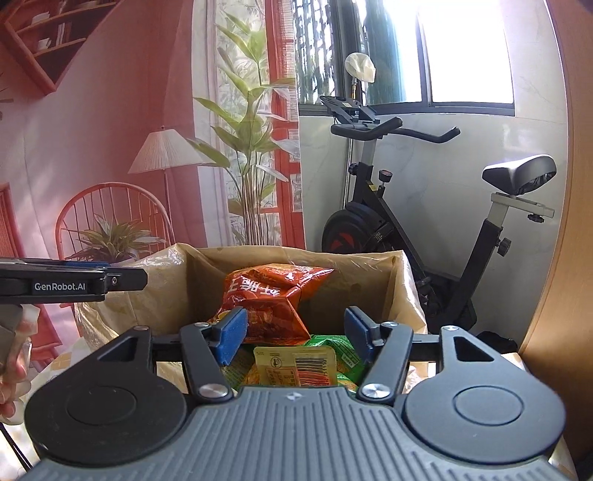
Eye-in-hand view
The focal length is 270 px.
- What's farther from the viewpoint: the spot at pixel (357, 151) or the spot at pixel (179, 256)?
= spot at pixel (357, 151)
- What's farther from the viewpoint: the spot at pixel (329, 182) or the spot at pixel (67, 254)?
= spot at pixel (329, 182)
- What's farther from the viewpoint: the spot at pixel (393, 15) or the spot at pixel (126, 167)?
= spot at pixel (393, 15)
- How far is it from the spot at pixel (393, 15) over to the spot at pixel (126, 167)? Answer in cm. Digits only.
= 158.6
